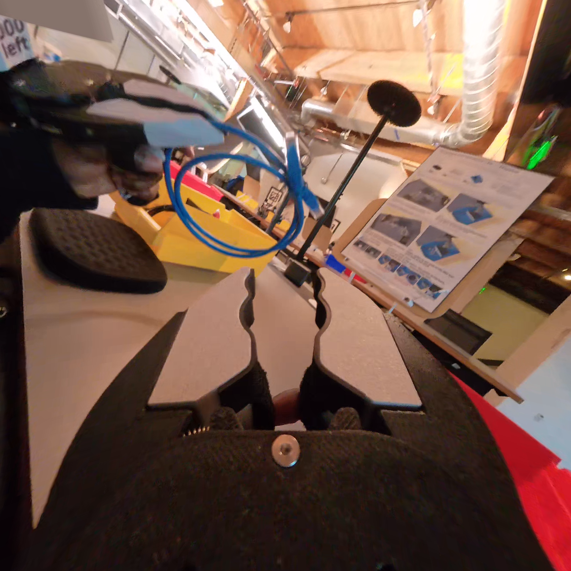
Please compare point (471, 127) and point (9, 488) and say which is nearer to the camera.
A) point (471, 127)
B) point (9, 488)
B

Based on this photo, what's the distance between point (9, 488) and point (380, 123)?
A) 84.1 in
B) 138.7 in
A

how far is point (490, 200) from point (1, 272) in real life
A) 77.1 in
B) 115.6 in
C) 51.4 in
D) 34.2 in
D

How far does the camera sit from point (247, 382)?
A) 2.8 in
B) 4.8 in
A

